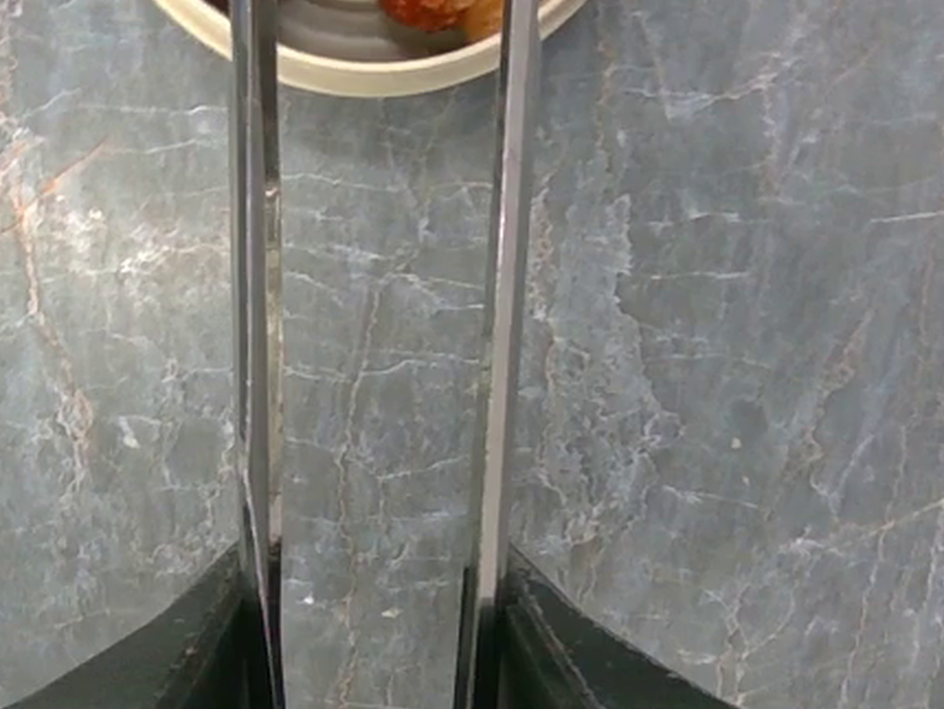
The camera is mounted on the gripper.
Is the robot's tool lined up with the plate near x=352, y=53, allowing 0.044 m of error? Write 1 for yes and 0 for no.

1

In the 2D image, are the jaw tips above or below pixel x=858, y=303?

below

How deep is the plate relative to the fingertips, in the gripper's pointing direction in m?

0.108

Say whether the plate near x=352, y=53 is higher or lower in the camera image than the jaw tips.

higher

